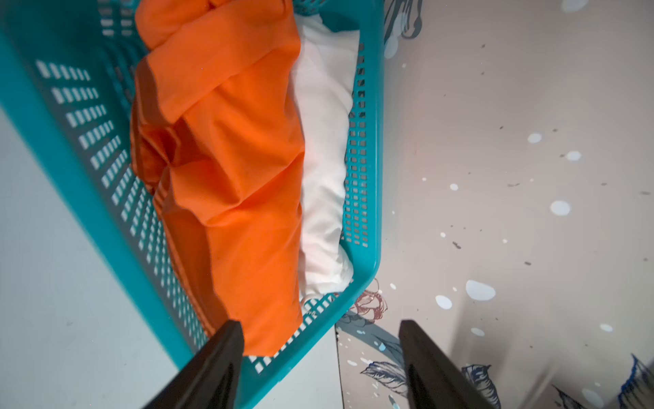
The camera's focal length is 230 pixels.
Left or right of the claw is the orange shorts at pixel (x=229, y=158)?

Relative to the gripper, the orange shorts at pixel (x=229, y=158) is on the left.

lateral/vertical alignment correction for the teal basket at pixel (x=373, y=142)
Answer in mm. A rough figure will do.

The in-plane displacement between the gripper axis and the teal basket at pixel (x=373, y=142) amounts to 58 millimetres right and 24 millimetres up.

Am I supposed to move up or down in my camera frame to point at the orange shorts at pixel (x=229, y=158)?

As shown by the wrist cam, the gripper reaches the orange shorts at pixel (x=229, y=158) in aim by moving up.

